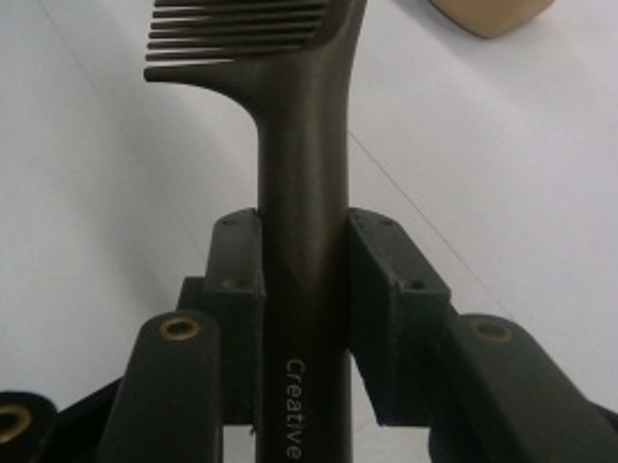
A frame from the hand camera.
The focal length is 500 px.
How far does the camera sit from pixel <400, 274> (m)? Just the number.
0.079
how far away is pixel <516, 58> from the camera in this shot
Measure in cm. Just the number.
28.5
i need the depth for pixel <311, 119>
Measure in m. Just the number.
0.091
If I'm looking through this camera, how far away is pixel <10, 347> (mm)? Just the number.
167
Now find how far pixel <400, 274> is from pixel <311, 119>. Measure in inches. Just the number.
1.3
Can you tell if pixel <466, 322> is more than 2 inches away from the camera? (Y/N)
Y
